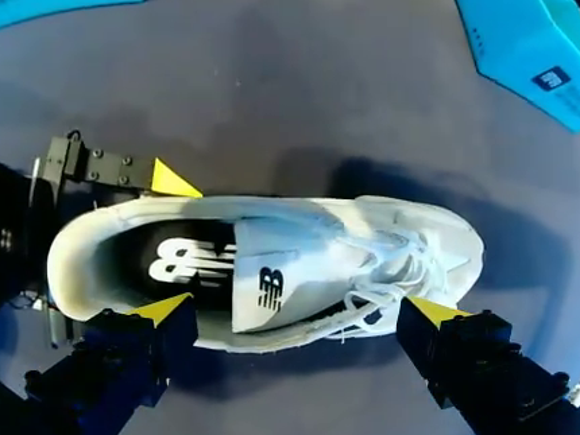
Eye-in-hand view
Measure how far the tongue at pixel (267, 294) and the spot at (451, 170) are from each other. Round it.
9 inches
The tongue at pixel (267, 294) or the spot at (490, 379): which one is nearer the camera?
the spot at (490, 379)
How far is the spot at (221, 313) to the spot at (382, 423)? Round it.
9 inches
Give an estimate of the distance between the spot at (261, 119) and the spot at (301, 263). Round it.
5 inches
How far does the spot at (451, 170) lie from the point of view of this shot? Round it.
10 inches
